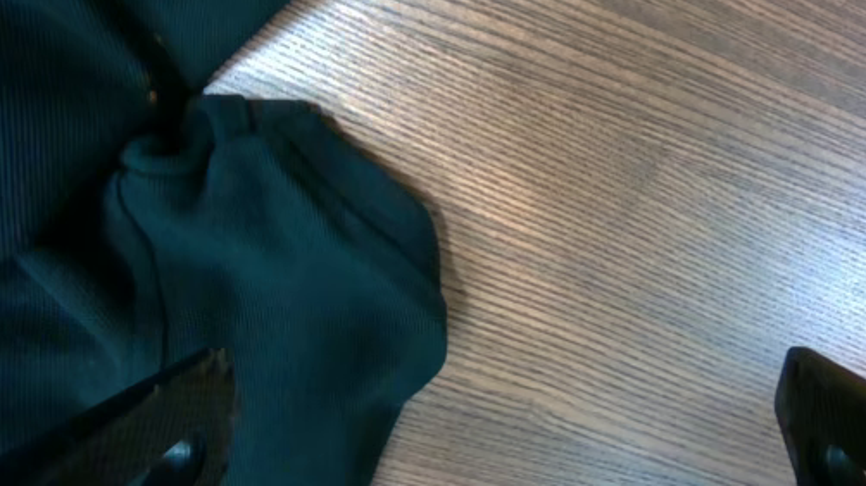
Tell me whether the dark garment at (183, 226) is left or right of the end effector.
Should be left.
